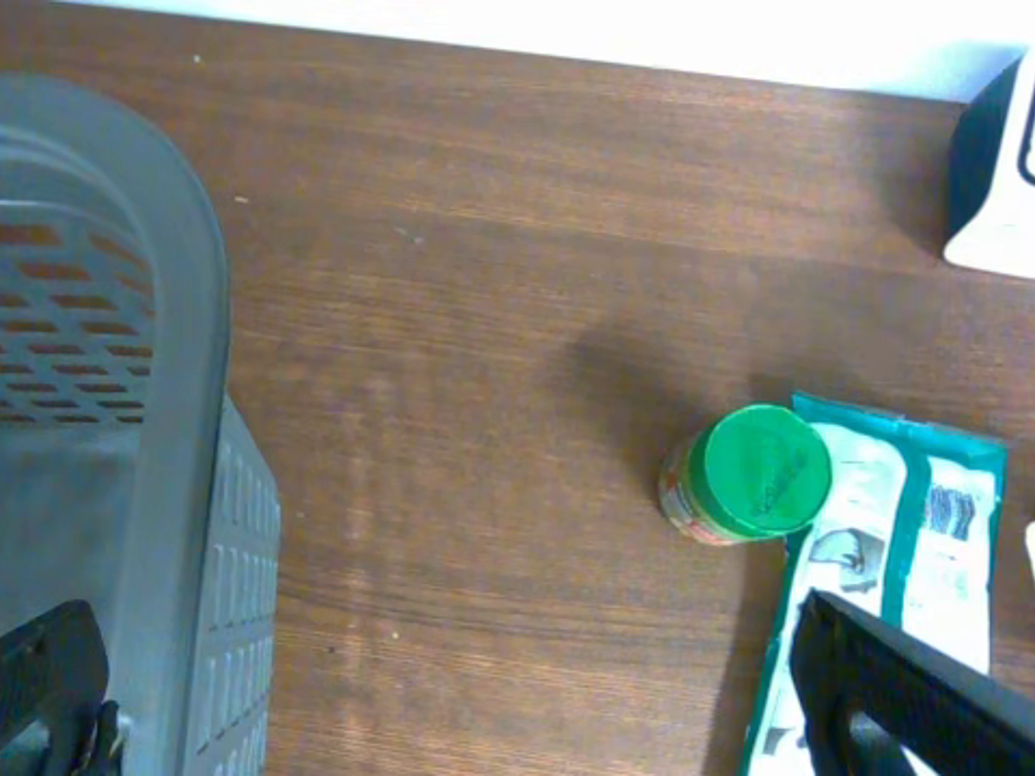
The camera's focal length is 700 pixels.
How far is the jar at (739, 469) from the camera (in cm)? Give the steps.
True size ≈ 6.3 cm
Edge pixels: (717, 423), (773, 537)
Size in the image = √((773 − 717)² + (537 − 423)²) = 127 px
Depth = focal length × true size / size in the image = 700 × 6.3 / 127 = 34.7 cm
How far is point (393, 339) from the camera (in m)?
0.462
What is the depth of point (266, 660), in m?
0.375
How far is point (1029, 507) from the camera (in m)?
0.434
